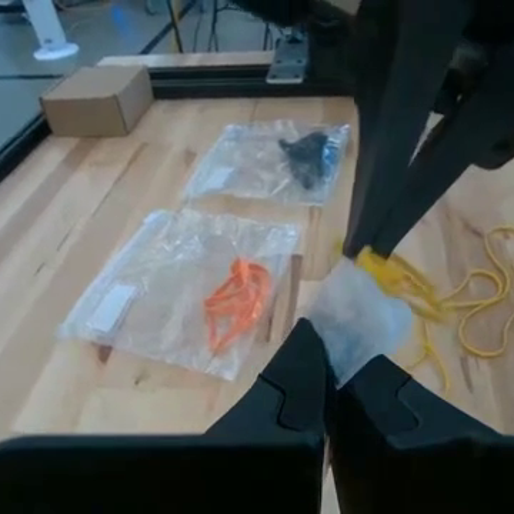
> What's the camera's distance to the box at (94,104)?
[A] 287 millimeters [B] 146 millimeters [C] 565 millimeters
[C] 565 millimeters
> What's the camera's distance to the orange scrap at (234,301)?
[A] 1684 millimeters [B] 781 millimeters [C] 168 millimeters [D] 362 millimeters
[D] 362 millimeters
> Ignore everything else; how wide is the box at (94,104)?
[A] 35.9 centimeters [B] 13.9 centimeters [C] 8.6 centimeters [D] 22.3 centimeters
[B] 13.9 centimeters
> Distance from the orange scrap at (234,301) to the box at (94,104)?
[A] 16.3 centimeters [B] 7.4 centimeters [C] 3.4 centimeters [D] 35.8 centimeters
[D] 35.8 centimeters
